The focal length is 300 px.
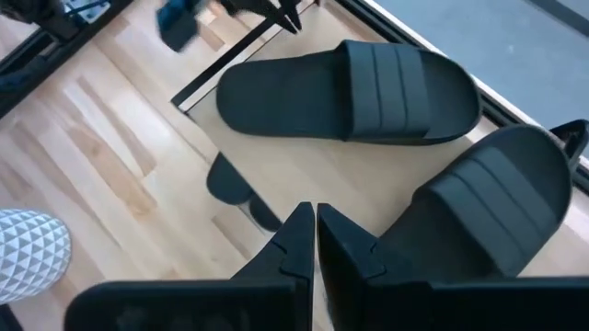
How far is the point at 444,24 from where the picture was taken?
1.472 m

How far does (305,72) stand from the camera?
31.0 cm

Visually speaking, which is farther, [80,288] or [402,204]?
[80,288]

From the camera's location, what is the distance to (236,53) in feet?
1.059

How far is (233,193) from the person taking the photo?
1.443 ft

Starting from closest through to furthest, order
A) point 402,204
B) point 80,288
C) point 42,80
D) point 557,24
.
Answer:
point 402,204 < point 80,288 < point 42,80 < point 557,24

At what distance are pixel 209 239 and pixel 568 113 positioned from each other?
1649 millimetres

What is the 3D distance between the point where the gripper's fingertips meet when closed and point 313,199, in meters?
0.197

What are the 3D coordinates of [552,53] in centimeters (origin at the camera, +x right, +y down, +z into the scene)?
(121.0, -51.8, 139.2)

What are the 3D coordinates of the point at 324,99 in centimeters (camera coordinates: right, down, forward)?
(3.1, -6.5, 29.9)

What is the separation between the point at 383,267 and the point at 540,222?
0.257m

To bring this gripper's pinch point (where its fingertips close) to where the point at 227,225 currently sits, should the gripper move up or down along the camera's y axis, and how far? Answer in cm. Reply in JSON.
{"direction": "down", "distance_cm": 7.3}

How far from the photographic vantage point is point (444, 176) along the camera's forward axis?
26.1 cm

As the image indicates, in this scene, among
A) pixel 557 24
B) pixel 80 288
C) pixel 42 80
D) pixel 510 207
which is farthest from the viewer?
pixel 557 24

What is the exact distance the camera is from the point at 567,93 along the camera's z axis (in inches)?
53.20

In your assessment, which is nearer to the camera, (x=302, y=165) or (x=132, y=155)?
(x=302, y=165)

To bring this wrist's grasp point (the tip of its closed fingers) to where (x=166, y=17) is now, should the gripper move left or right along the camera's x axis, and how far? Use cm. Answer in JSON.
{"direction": "left", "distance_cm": 10.9}

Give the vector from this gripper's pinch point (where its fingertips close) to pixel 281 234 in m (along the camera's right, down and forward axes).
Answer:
(-0.014, 0.000, -0.029)

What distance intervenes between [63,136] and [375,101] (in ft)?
1.745

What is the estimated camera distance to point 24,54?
537mm

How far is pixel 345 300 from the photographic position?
7.0 centimetres

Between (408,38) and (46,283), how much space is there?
25.96 inches

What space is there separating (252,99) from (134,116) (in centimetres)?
30.4

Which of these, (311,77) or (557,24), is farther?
(557,24)

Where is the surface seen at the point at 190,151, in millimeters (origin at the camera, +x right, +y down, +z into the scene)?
(-164, -22, 489)

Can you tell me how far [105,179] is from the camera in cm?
49.3

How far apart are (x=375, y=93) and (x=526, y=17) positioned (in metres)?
1.709
